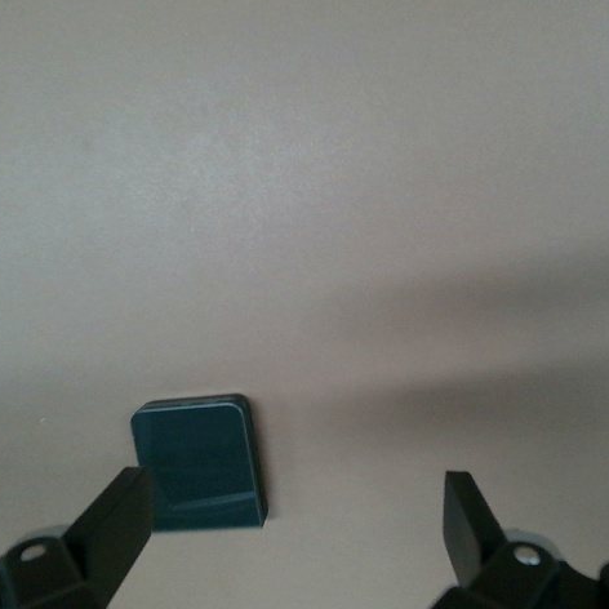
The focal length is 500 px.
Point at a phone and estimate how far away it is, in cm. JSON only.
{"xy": [200, 461], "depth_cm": 30.4}
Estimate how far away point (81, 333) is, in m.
0.313
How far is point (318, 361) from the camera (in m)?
0.303
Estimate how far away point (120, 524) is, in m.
0.129
